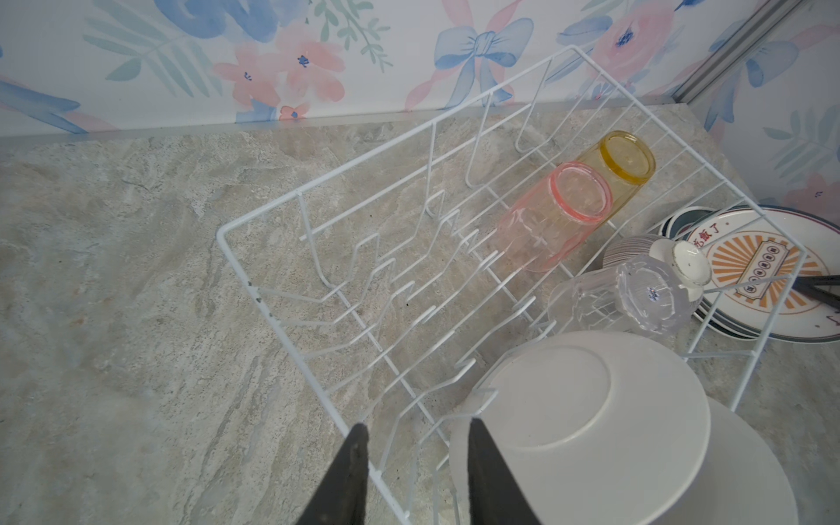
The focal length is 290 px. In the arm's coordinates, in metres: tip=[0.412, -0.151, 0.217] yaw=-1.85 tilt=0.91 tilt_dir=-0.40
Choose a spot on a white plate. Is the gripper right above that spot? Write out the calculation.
White plate: pixel (596, 418)
Spot straight below the gripper: (374, 425)
Offset right in the picture ~ 0.126 m
Offset up in the picture ~ 0.005 m
Picture right, in the arm's axes = (cos(yaw), sin(yaw)) = (cos(-1.85), sin(-1.85)) = (-0.276, -0.961)
Picture up, in the arm's axes = (-sin(yaw), cos(yaw)) = (0.961, -0.276)
Move = offset right * picture right + offset up * picture up = 0.126 * (-0.276, -0.961) + 0.005 * (0.961, -0.276) = (-0.030, -0.122) m
New position = tip + move = (0.412, -0.151) + (-0.030, -0.122) = (0.382, -0.273) m
Length of the move = sqrt((-0.030)**2 + (-0.122)**2) = 0.126 m
Lined up (within 0.02 m)? 0.126 >= 0.02, so no
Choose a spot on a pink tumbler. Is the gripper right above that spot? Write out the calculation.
Pink tumbler: pixel (561, 210)
Spot straight below the gripper: (374, 425)
Offset right in the picture ~ 0.155 m
Offset up in the picture ~ 0.164 m
Picture right, in the arm's axes = (cos(yaw), sin(yaw)) = (cos(-1.85), sin(-1.85)) = (-0.276, -0.961)
Picture up, in the arm's axes = (-sin(yaw), cos(yaw)) = (0.961, -0.276)
Move = offset right * picture right + offset up * picture up = 0.155 * (-0.276, -0.961) + 0.164 * (0.961, -0.276) = (0.115, -0.194) m
New position = tip + move = (0.412, -0.151) + (0.115, -0.194) = (0.527, -0.345) m
Length of the move = sqrt(0.115**2 + (-0.194)**2) = 0.226 m
Lined up (within 0.02 m)? 0.226 >= 0.02, so no
